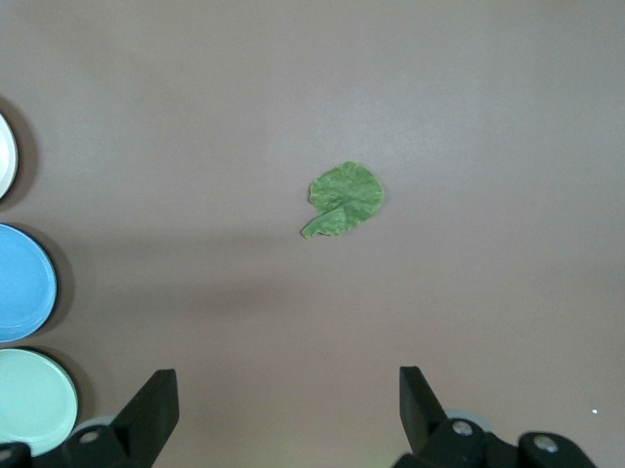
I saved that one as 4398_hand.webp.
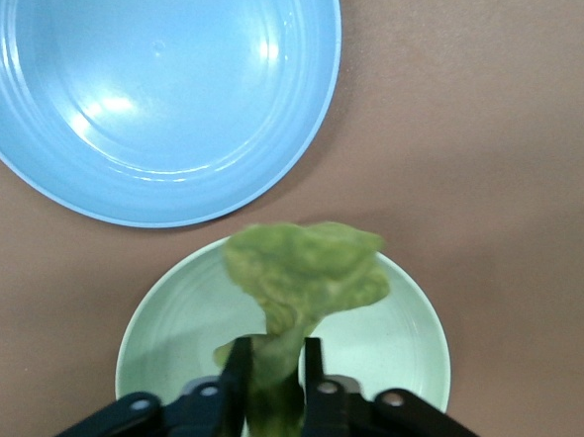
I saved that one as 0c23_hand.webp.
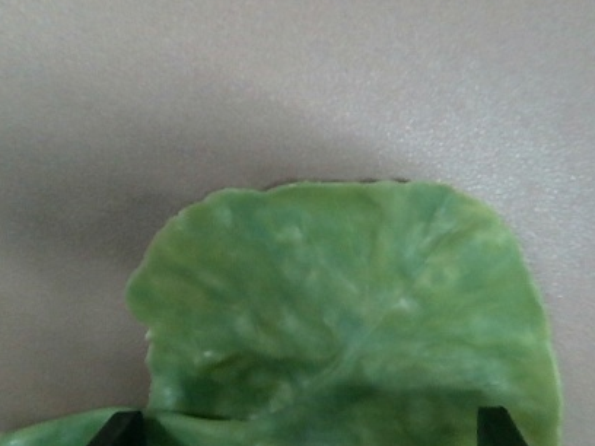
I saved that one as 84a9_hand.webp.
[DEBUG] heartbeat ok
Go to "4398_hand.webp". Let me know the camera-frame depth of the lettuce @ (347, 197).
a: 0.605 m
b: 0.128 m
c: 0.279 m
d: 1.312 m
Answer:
a
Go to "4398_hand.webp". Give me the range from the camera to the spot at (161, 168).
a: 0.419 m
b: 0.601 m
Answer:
b
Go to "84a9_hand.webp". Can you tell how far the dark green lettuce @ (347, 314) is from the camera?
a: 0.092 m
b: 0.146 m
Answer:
b
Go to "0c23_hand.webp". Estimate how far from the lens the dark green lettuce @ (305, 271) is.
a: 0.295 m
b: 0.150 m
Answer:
b
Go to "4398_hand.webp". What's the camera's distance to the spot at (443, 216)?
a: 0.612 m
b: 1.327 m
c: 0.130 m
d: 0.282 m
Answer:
a
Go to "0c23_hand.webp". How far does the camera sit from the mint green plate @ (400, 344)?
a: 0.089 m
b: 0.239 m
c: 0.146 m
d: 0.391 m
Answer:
b
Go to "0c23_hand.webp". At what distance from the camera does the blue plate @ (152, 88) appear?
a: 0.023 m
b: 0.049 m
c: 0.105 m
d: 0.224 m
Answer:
d
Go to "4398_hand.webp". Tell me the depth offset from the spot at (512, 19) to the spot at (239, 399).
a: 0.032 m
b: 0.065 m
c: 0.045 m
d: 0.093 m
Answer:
d
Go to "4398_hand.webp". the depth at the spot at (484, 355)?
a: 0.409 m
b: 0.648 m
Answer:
b
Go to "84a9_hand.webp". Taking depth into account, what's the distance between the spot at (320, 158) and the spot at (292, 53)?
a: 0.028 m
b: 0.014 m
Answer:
a
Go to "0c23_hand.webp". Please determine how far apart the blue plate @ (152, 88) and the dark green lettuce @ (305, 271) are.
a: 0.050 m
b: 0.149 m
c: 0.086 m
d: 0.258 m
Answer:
b
